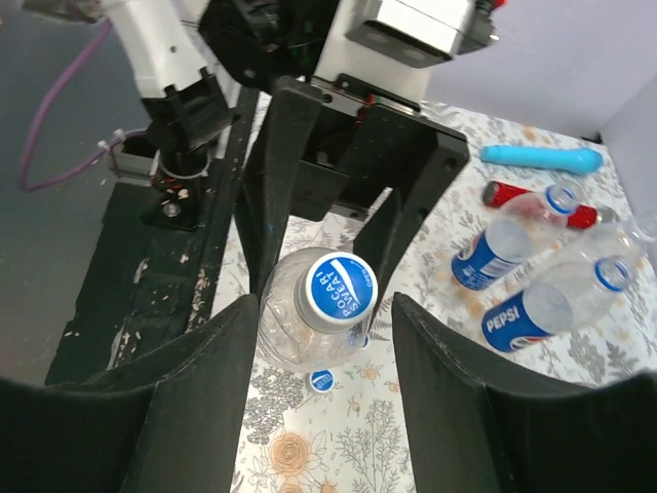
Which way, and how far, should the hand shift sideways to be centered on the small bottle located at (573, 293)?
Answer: right: 22.1 centimeters
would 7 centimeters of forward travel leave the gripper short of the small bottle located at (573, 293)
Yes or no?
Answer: yes
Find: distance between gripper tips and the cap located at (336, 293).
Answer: approximately 0.6 centimeters
